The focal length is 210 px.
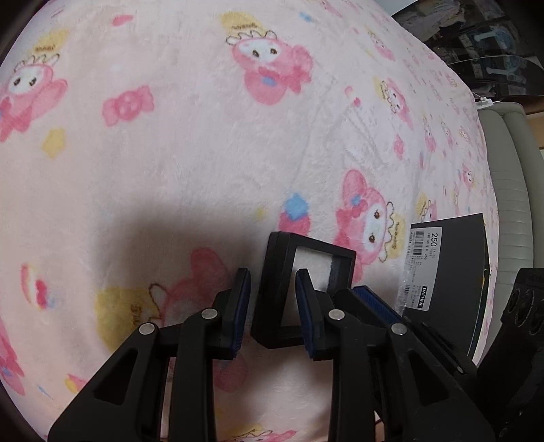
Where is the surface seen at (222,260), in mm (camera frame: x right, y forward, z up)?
(-25, 106, -20)

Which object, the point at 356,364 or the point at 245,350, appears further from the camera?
the point at 245,350

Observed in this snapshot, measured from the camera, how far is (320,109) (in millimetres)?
148

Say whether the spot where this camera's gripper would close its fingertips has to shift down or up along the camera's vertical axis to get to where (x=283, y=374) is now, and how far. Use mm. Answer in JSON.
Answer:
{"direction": "down", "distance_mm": 74}

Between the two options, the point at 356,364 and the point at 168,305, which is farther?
the point at 168,305

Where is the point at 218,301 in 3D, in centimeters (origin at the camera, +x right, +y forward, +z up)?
(-2.4, 8.9, -3.6)

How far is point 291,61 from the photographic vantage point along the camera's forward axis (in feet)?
0.449

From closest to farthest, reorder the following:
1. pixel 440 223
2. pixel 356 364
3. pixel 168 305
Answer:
pixel 356 364, pixel 168 305, pixel 440 223

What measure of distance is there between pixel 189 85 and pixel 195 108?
0.059 feet

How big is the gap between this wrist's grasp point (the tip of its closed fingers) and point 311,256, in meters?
0.029

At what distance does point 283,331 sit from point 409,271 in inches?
7.04

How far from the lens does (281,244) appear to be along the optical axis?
114 mm

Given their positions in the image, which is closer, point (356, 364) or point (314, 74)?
point (356, 364)

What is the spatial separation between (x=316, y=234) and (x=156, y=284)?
0.101 m

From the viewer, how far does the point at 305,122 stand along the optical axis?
140 millimetres

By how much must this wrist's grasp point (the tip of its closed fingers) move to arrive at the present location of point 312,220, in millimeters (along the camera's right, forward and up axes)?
(28, 5, 36)

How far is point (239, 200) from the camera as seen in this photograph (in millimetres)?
113

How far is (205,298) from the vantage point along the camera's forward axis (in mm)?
101

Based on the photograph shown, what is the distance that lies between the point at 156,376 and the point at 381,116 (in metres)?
0.277

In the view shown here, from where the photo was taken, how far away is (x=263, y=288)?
4.47 inches

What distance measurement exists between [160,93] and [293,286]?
0.461ft

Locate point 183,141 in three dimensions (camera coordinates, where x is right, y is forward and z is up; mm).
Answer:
(-46, 98, 42)

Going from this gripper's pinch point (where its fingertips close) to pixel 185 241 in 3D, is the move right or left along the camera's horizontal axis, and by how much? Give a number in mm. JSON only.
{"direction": "left", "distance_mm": 42}

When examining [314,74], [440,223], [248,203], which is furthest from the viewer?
[440,223]

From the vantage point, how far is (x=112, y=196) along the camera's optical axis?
3.11 inches

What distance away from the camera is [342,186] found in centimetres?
15.0

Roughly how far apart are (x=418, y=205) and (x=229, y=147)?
267mm
